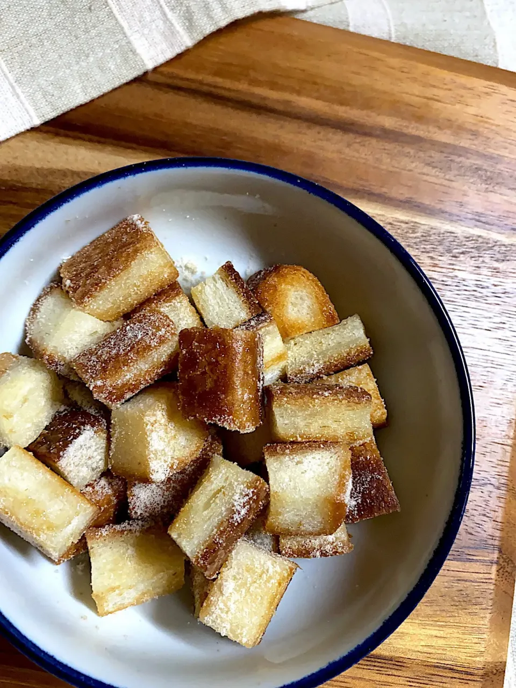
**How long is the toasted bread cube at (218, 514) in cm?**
2.9 centimetres.

